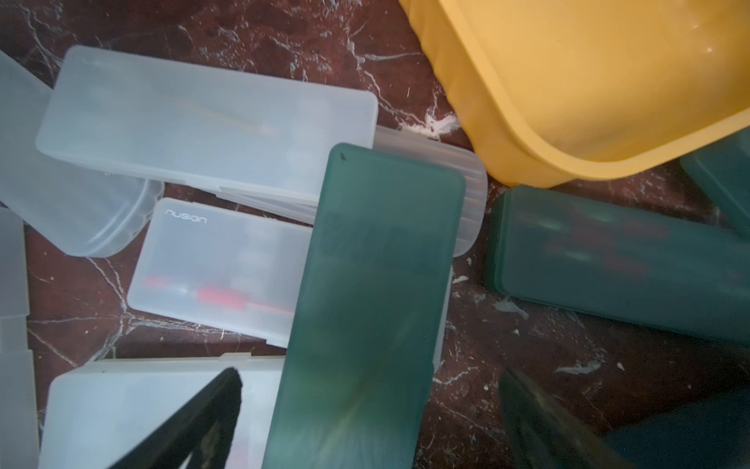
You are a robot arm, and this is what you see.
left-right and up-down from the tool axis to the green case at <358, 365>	0.6 centimetres to the left / 2.2 centimetres down.
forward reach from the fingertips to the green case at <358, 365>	2.3 centimetres.
